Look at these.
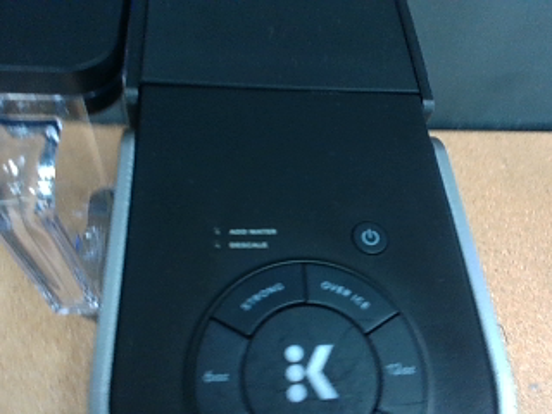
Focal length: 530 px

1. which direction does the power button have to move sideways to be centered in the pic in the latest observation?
left
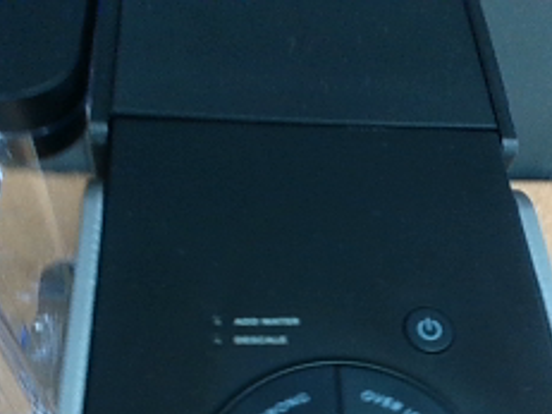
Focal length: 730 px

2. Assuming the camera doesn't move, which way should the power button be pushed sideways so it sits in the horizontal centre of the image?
left
